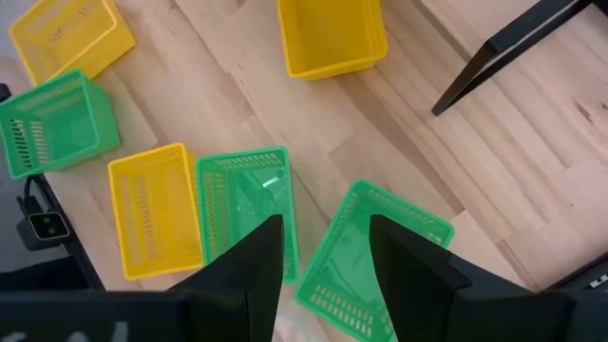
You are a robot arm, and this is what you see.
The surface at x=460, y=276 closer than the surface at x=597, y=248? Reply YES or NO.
YES.

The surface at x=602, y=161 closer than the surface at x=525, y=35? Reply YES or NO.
NO.

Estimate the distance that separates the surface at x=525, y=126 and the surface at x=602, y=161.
3.4 inches.

